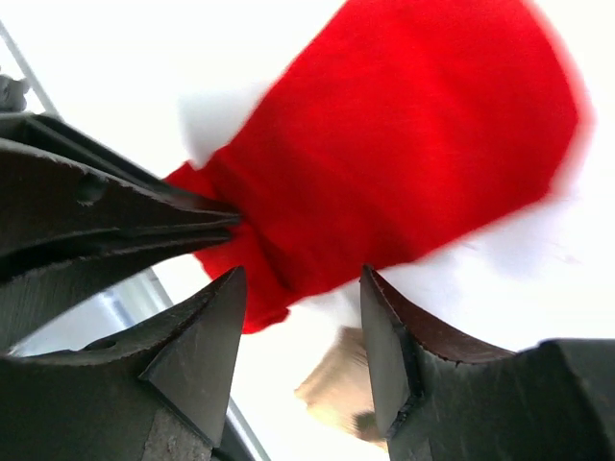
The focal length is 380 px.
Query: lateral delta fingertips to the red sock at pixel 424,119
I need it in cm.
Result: 3.9 centimeters right.
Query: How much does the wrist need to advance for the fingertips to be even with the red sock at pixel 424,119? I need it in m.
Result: 0.019 meters.
